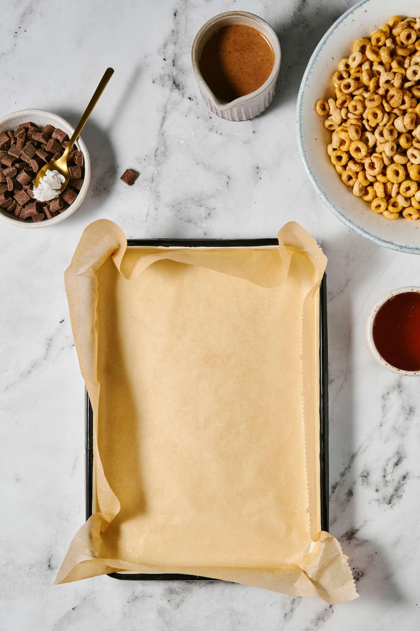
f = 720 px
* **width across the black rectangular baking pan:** 19.0 cm
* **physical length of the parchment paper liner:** 29.9 cm
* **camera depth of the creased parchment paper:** 56.2 cm
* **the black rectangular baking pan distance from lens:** 55.1 cm
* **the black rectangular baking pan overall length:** 28.0 cm
